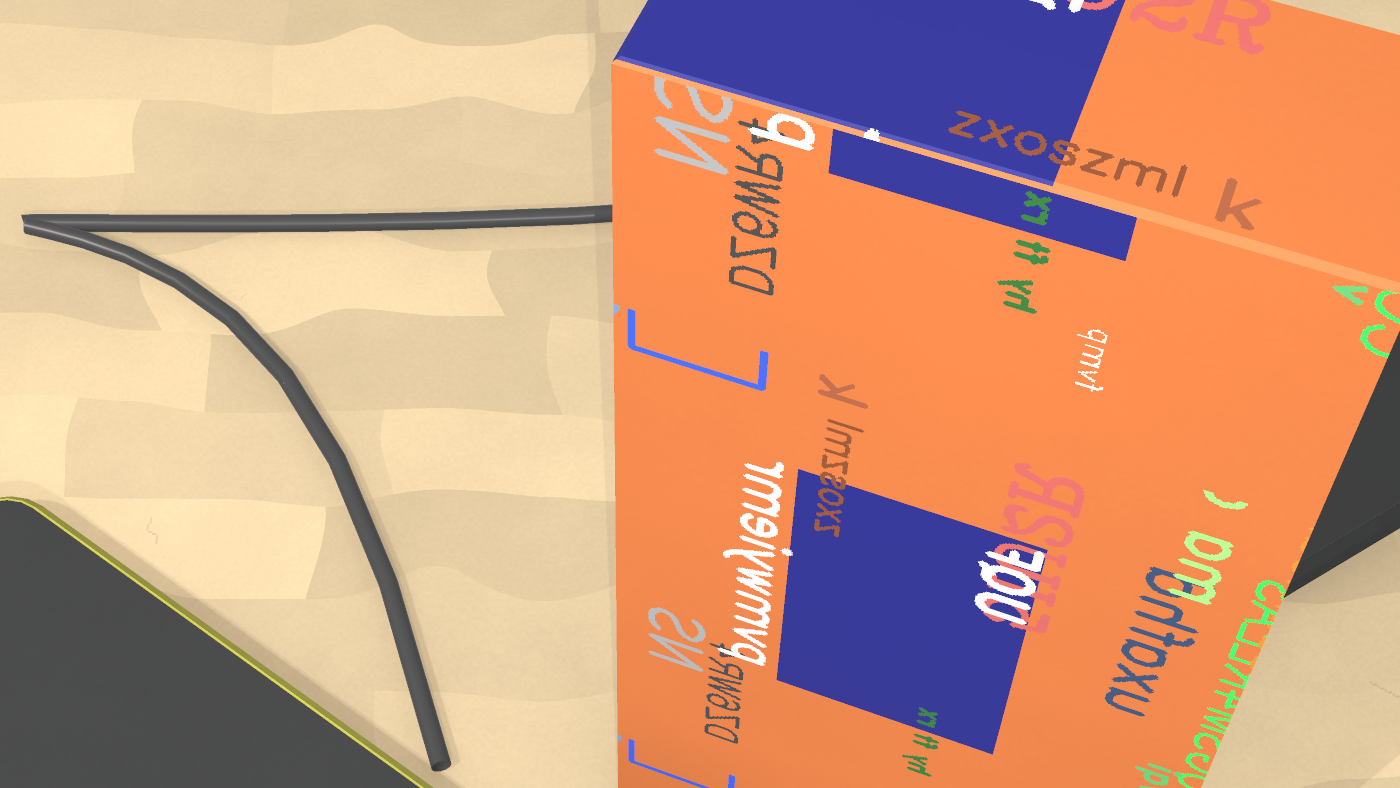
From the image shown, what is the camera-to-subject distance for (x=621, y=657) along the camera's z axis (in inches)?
13.57

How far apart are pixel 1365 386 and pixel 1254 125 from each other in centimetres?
3.0

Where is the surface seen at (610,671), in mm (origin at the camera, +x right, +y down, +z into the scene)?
(-16, 49, 403)

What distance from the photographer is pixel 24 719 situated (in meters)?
0.385

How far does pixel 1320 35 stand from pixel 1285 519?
2.18 inches

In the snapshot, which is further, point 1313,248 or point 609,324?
point 609,324

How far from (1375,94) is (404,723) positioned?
21.6 cm

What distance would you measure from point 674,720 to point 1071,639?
80mm

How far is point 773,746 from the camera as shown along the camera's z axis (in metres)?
0.349

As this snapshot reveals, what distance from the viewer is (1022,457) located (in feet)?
0.888

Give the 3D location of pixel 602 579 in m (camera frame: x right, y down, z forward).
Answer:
(-0.018, 0.034, 0.415)

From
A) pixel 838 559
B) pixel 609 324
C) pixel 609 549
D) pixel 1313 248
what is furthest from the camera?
pixel 609 324

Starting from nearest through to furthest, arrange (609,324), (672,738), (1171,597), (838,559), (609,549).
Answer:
1. (1171,597)
2. (838,559)
3. (672,738)
4. (609,549)
5. (609,324)

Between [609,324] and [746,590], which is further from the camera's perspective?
[609,324]

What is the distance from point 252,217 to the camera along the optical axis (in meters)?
0.461

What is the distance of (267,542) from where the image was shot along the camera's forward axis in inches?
16.46

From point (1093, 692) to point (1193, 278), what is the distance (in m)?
0.085

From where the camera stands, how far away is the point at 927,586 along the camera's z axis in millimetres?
299

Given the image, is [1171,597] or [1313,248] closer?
[1313,248]

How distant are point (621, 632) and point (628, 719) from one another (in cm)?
2.6

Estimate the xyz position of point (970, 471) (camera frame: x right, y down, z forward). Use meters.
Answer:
(0.033, 0.009, 0.277)

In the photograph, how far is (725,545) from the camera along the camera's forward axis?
0.310m

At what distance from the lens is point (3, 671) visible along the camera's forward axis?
15.39 inches
